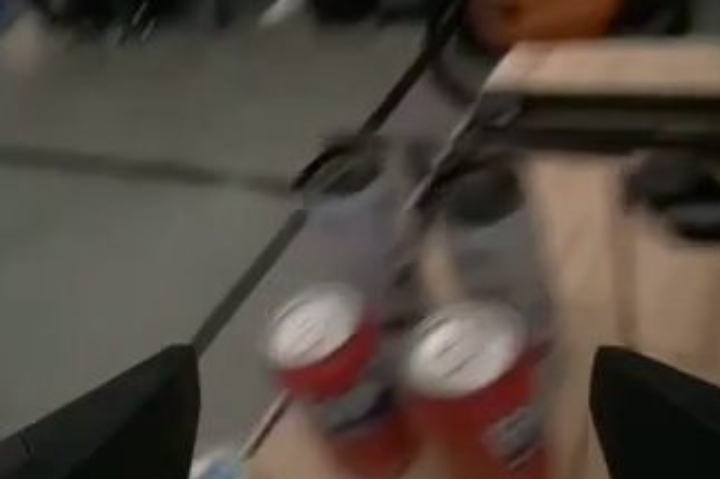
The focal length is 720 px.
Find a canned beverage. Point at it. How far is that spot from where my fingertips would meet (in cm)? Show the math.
Where the fingertips would meet: at (410, 386), depth ≈ 11.0 cm
Canned beverage: at (469, 366), depth ≈ 33.7 cm
Ahead = object depth − fingertip depth = 33.7 − 11.0 = 22.7 cm
Right of the fingertips ≈ 4.8 cm
Down from the fingertips ≈ 3.0 cm
Total distance = √(ahead² + right² + down²) = √(22.7² + 4.8² + 3.0²) = 23.4 cm
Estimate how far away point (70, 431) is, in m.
0.074
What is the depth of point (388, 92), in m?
2.539
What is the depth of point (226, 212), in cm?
230.6
